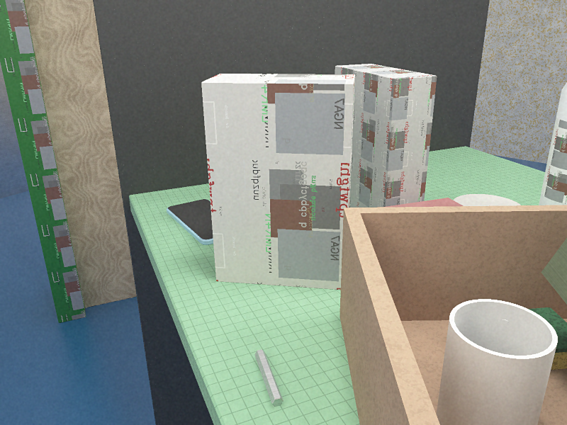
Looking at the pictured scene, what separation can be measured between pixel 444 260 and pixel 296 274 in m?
0.164

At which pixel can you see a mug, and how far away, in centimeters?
(490, 375), 31.2 centimeters

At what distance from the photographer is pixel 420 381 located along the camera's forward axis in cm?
24.6

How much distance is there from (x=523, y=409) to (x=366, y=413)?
0.101 m

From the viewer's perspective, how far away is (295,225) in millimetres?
531

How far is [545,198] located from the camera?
70.1 centimetres

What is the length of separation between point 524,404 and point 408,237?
0.177m

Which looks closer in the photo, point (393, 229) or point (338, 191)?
point (393, 229)

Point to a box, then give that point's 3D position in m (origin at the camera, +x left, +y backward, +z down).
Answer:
(390, 134), at (-0.130, -0.601, -0.094)

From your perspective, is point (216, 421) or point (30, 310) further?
point (30, 310)

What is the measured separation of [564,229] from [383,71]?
11.86 inches

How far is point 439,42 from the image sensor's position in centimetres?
98.7

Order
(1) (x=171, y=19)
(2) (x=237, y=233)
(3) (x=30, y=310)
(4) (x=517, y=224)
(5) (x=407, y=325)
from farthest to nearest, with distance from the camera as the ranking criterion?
(3) (x=30, y=310)
(1) (x=171, y=19)
(2) (x=237, y=233)
(5) (x=407, y=325)
(4) (x=517, y=224)

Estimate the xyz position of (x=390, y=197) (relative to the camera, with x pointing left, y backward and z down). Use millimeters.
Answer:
(-138, -634, -20)

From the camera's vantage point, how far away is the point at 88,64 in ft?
5.056

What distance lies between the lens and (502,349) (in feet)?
1.218

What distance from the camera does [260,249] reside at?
54.9 cm

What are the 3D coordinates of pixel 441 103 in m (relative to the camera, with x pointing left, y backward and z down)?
(-0.334, -1.042, -0.231)

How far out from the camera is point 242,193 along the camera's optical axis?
1.725 ft
